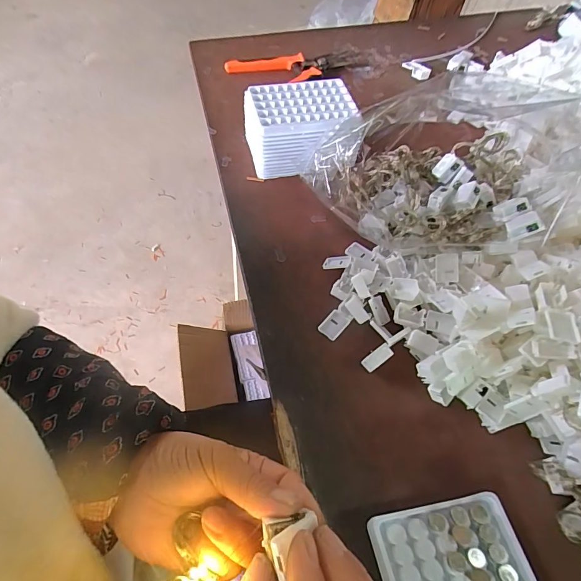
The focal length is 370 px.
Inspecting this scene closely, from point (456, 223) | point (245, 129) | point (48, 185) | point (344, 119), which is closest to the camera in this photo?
point (456, 223)

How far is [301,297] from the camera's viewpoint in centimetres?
38.3

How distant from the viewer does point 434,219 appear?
1.306 feet

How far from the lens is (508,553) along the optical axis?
0.885 ft

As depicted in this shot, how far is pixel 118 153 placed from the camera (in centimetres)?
157.5

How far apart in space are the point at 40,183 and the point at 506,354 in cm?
165.9

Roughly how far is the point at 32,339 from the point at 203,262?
3.282ft

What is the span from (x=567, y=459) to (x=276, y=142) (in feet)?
1.33

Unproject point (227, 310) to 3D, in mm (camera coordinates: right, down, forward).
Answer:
(-152, 45, 865)

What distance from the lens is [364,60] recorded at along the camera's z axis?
666 millimetres

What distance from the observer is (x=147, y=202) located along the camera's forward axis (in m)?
1.40

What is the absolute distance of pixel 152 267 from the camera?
4.043 ft

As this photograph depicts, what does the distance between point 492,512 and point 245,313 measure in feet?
2.14

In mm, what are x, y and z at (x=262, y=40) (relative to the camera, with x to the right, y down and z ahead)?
(-56, -466, 687)

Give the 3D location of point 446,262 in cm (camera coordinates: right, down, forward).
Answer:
(14.9, -2.8, 37.6)

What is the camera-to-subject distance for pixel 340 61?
62.4 cm

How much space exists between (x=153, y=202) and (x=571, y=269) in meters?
1.35

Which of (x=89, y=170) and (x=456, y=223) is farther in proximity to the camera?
(x=89, y=170)

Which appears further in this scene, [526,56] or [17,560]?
[526,56]

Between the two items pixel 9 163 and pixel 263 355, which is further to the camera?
pixel 9 163

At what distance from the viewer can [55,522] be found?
0.18 metres

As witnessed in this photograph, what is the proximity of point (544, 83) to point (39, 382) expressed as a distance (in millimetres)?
634

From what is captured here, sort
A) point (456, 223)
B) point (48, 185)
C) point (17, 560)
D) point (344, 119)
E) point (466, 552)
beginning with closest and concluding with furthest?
point (17, 560) → point (466, 552) → point (456, 223) → point (344, 119) → point (48, 185)
